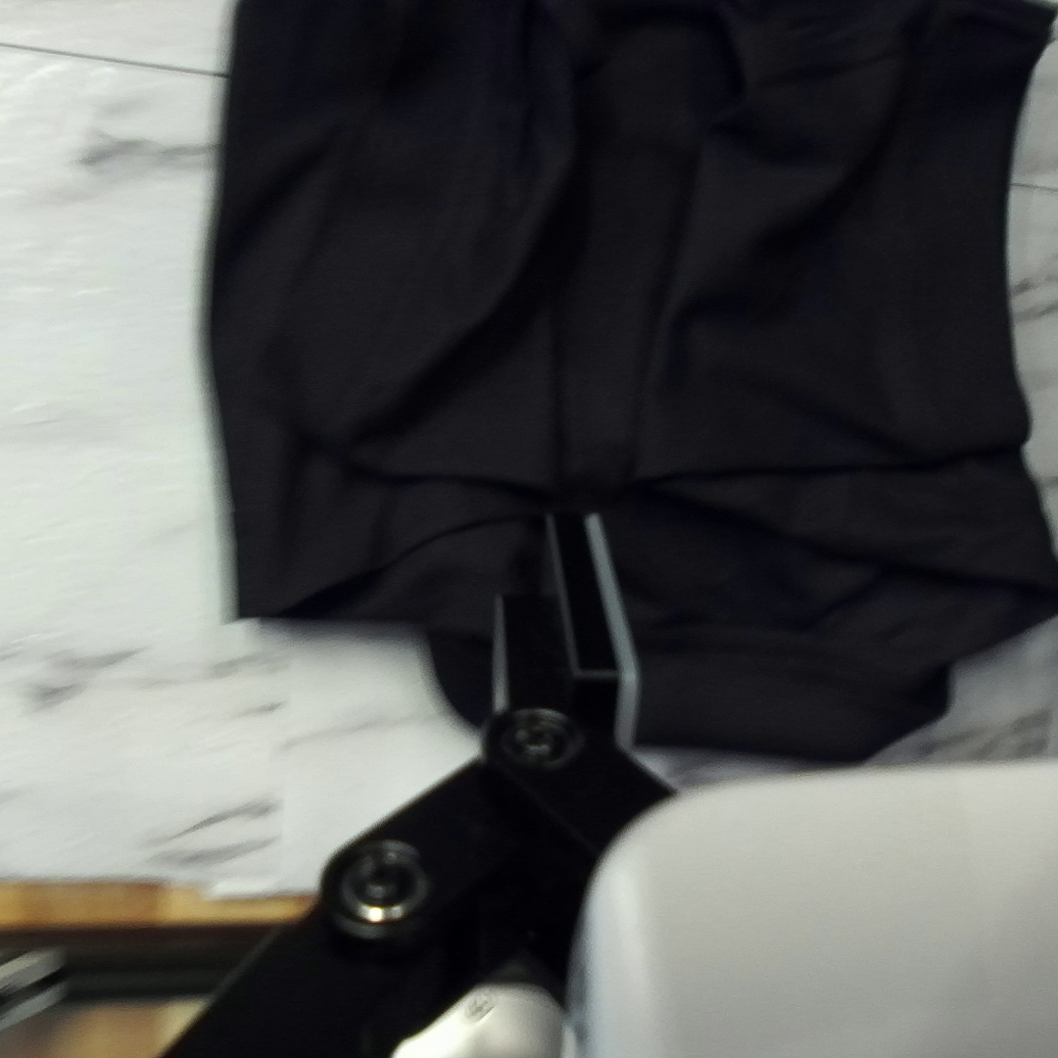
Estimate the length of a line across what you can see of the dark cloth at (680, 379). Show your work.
True size ≈ 27.4 cm
Edges: (214, 379), (1016, 379)
Size in pixels = 1016 - 214 = 802 px
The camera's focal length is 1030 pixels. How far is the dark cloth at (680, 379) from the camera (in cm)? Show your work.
Depth = focal length × true size / size in pixels = 1030 × 27.4 / 802 = 35.2 cm
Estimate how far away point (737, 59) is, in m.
0.33
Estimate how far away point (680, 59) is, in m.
0.34
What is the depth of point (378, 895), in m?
0.09
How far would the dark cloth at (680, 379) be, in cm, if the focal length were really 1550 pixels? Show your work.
Depth = focal length × true size / size in pixels = 1550 × 27.4 / 802 = 53.0 cm
